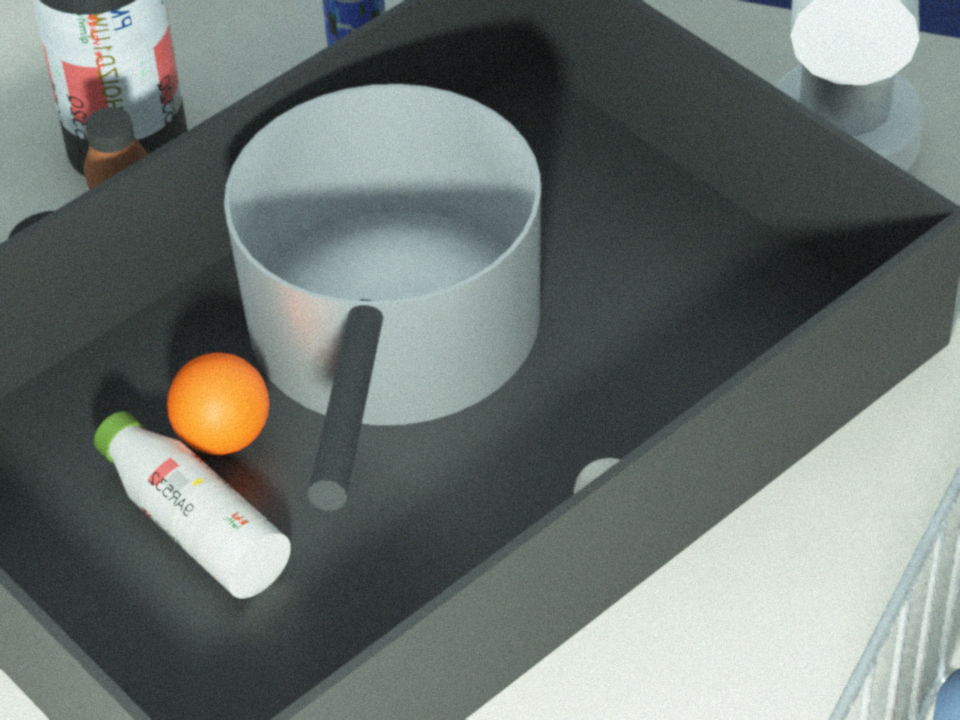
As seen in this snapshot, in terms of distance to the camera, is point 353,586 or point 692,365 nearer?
point 353,586

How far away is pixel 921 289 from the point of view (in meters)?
1.554

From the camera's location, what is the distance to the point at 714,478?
149.9 cm

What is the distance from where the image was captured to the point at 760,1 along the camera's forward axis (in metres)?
3.211

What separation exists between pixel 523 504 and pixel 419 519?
6.5 cm

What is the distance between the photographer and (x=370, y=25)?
1683 millimetres

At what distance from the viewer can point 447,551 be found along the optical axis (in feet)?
5.011

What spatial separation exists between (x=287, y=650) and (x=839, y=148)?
18.70 inches

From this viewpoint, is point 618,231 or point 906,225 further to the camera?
point 618,231

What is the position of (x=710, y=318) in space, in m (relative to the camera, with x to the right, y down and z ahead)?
(0.152, -0.027, 1.649)

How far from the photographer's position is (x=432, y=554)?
152.6cm

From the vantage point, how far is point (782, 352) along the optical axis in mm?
1470

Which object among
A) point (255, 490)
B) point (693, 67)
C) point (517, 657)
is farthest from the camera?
point (693, 67)

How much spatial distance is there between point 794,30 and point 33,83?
0.572 m

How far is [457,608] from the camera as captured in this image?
1.369 metres

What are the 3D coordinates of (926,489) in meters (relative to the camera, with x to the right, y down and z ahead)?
(0.277, 0.080, 1.549)

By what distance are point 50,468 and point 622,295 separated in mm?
392

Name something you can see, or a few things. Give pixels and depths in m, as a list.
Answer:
- pot (386, 235): 1.708 m
